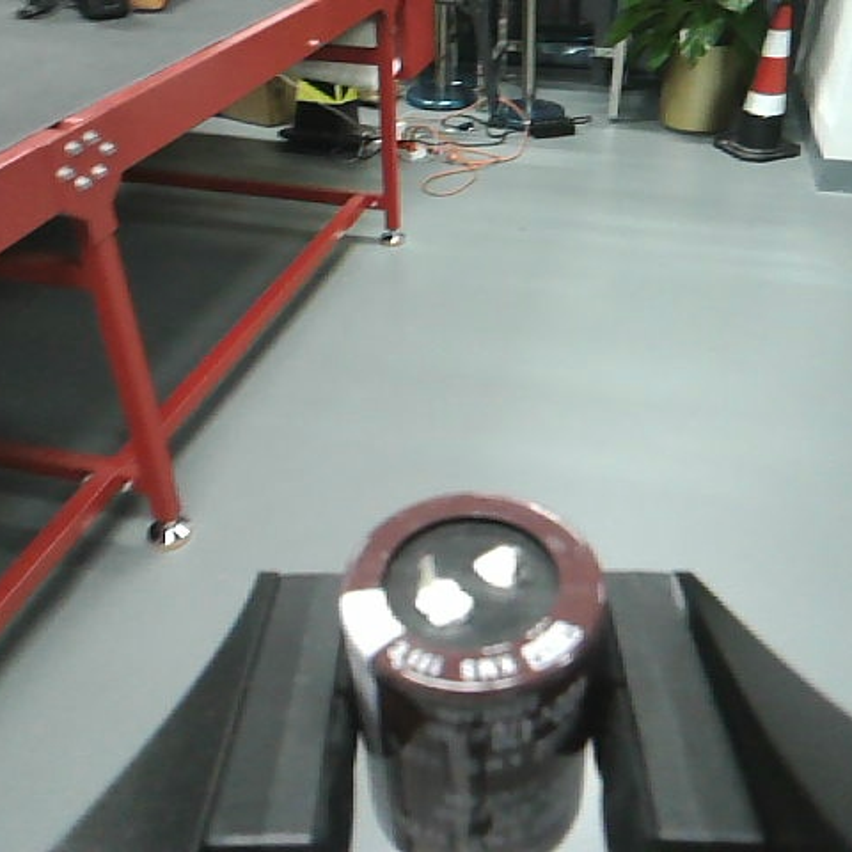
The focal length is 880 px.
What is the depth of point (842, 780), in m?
0.077
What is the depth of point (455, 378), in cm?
205.8
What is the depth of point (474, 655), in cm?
9.5
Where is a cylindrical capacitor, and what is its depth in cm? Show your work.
Position in the image: (471, 602)
Edge pixels: (354, 673), (590, 673)
Span in the image = 590 - 354 = 236 px
Real span ≈ 2.6 cm
Distance = focal length * real span / span in the image = 880 * 2.6 / 236 = 9.7 cm
